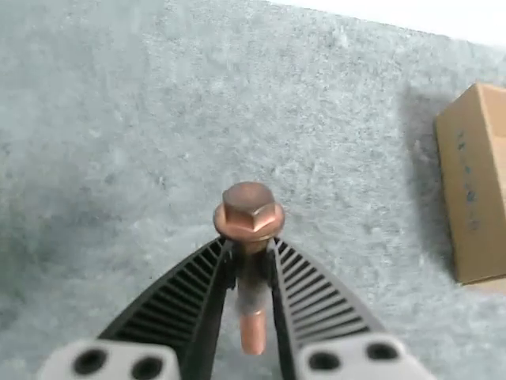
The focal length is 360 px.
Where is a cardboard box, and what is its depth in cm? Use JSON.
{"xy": [471, 126], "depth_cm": 28.0}
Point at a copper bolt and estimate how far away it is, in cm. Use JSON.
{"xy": [248, 218], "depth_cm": 10.2}
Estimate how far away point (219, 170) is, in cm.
25.5
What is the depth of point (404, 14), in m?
0.365
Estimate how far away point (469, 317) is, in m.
0.255
